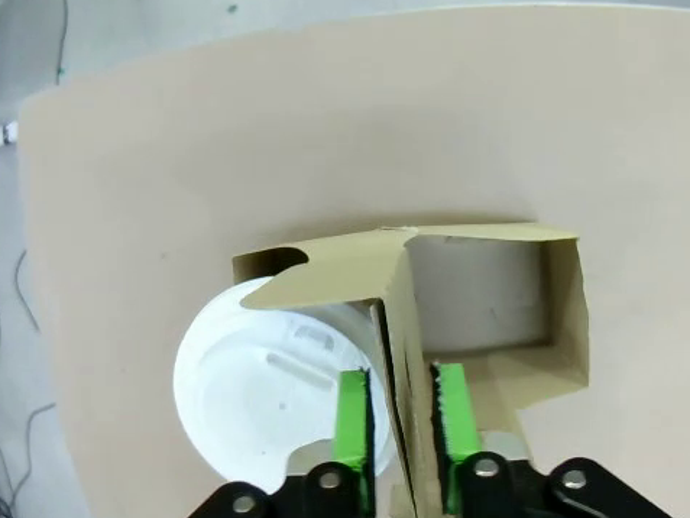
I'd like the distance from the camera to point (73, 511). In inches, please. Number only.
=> 56.2
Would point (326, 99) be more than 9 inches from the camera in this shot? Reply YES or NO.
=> YES.
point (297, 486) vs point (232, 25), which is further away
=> point (232, 25)
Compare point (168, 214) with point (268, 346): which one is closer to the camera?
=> point (268, 346)
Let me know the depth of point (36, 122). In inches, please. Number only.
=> 14.6
